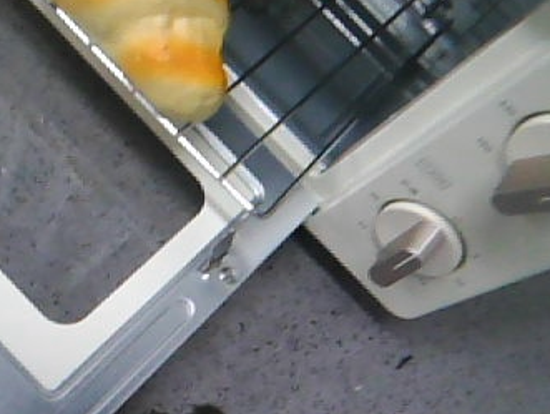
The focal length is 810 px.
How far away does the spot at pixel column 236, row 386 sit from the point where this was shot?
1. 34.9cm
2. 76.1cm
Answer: 1
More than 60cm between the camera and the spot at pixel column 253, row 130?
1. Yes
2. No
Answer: 2
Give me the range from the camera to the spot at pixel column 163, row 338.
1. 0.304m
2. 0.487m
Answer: 1
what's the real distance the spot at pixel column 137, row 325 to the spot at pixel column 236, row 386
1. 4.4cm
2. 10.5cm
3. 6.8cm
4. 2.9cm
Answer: 3
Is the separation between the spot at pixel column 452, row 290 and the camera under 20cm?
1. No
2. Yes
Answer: 1
